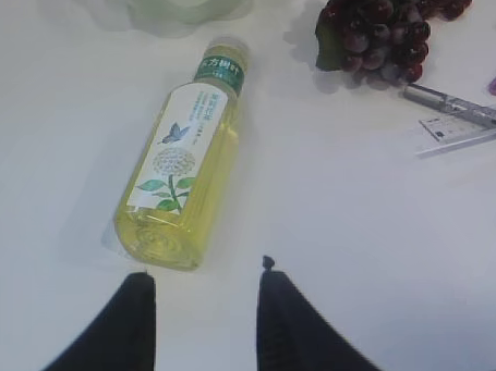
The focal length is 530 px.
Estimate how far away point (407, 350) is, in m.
0.34
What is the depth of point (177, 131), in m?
0.39
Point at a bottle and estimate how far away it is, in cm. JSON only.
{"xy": [167, 209], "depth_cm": 34.5}
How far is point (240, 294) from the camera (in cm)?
36.8
